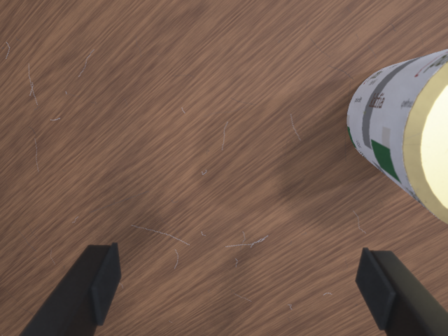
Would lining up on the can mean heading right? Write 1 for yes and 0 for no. 1
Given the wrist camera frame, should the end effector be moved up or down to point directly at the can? up
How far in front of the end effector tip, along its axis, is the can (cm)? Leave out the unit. 2
